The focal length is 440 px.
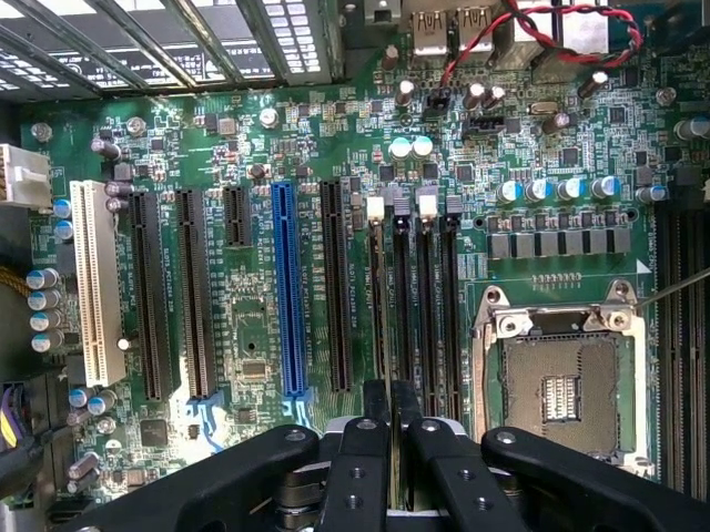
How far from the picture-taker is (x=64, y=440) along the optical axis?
0.629 ft

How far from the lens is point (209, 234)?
19.5cm

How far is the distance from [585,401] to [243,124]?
19.5 centimetres

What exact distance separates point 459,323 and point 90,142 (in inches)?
7.20

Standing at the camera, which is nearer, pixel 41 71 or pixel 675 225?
pixel 41 71

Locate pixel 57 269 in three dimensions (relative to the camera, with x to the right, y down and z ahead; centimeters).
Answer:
(-13.2, -0.1, 19.3)

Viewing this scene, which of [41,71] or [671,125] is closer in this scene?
[41,71]

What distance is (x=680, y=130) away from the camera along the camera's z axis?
0.19m

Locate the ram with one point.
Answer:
[393, 488]

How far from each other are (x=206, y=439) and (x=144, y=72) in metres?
0.16

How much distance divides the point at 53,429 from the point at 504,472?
186mm

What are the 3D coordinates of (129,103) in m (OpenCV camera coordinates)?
(-0.100, -0.074, 0.191)

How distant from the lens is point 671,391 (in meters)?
0.19

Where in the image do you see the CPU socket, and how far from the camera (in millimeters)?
(563, 387), 193 millimeters

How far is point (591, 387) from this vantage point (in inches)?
7.59

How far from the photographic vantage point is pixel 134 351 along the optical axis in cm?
19.7

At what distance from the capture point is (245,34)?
0.19 meters

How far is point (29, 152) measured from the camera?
7.12 inches
